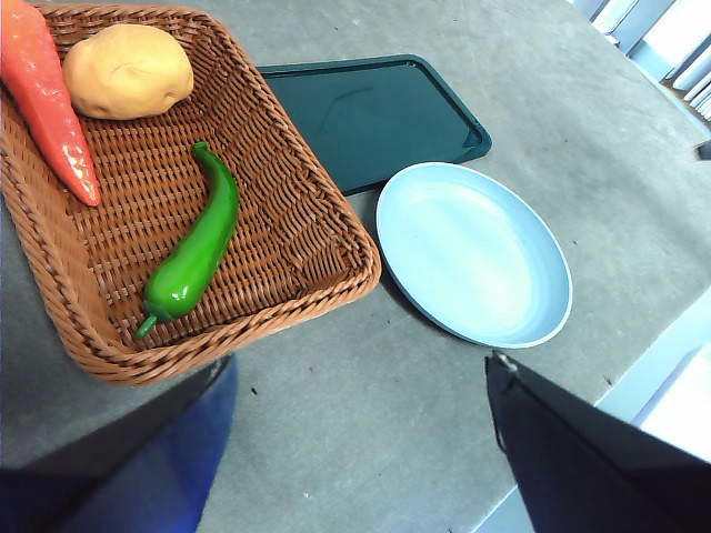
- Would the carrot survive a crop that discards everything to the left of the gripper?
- no
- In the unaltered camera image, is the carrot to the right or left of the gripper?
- left
